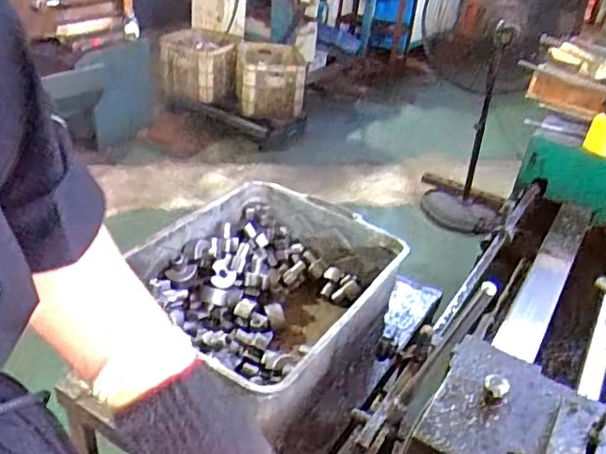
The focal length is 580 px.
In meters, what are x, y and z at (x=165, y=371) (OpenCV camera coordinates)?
(-0.089, 0.094, 0.376)

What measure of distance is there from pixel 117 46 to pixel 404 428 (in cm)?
252.8

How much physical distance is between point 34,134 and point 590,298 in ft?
3.353

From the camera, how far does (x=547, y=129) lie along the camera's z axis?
1295mm

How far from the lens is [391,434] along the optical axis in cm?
63.2

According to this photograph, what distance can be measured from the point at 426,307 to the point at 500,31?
1700 millimetres

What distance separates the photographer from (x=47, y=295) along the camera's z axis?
364mm

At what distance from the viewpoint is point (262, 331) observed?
2.734 ft

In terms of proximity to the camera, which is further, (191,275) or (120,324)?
(191,275)

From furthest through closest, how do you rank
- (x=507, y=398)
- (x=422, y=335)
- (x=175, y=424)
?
(x=422, y=335) → (x=507, y=398) → (x=175, y=424)

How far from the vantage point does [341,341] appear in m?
0.769

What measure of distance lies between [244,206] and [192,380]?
2.125 ft

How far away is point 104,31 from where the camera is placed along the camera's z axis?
2638 mm

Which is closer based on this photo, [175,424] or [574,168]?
[175,424]

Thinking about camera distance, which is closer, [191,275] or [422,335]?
[422,335]

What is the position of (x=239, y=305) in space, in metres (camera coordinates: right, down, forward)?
(-0.095, 0.119, 0.878)

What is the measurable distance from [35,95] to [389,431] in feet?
1.620

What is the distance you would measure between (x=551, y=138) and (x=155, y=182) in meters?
2.057

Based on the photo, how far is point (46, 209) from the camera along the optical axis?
0.353 m

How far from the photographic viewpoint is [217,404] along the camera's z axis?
365 millimetres

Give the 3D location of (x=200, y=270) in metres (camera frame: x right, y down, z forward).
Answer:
(-0.154, 0.066, 0.872)

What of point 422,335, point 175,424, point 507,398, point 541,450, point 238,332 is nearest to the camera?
point 175,424

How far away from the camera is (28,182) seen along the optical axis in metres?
0.342
